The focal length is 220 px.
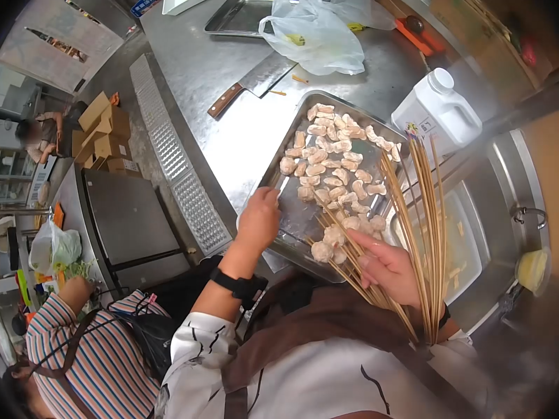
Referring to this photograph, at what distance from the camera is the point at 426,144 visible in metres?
0.388

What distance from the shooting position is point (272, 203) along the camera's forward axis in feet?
1.367

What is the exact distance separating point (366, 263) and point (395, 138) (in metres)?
0.366

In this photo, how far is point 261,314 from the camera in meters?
0.445

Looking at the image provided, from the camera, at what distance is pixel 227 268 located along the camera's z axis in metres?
0.348

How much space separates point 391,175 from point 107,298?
1.013m

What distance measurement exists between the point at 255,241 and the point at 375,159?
35.2 centimetres

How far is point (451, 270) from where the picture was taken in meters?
0.614

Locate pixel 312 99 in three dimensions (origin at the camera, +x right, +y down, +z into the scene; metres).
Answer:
(0.080, -0.272, 0.480)

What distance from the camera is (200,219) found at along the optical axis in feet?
4.922

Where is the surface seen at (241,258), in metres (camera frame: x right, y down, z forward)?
(-0.063, 0.083, 0.353)

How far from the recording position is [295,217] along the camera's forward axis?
0.525 m

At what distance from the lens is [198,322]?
0.966ft

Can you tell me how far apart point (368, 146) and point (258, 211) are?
32.2 centimetres

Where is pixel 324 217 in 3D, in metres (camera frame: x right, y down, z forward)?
(0.107, 0.019, 0.503)

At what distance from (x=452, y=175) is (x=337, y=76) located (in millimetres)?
434

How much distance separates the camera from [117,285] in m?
0.720

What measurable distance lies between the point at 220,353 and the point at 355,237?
0.273 metres
